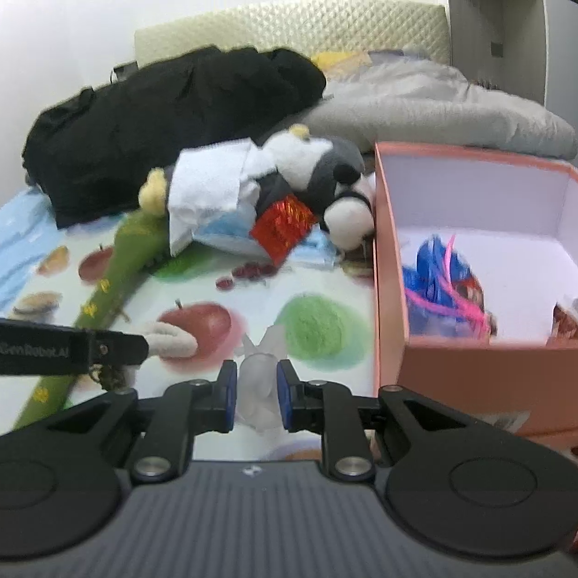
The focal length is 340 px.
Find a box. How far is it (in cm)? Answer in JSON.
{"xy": [534, 225], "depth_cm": 37.0}
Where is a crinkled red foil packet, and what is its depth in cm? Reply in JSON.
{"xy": [288, 219], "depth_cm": 42.1}
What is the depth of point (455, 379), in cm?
14.2
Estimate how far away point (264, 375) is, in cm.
14.7
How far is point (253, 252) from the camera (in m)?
0.413
